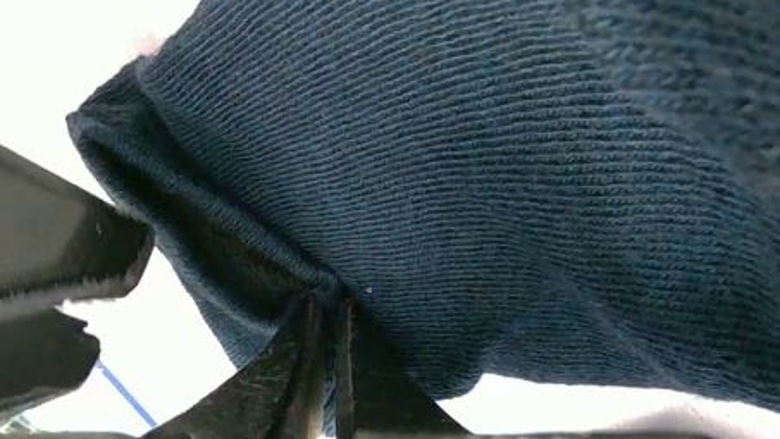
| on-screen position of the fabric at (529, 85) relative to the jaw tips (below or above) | above |
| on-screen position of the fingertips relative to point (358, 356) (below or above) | above |
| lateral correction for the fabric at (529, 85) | right |
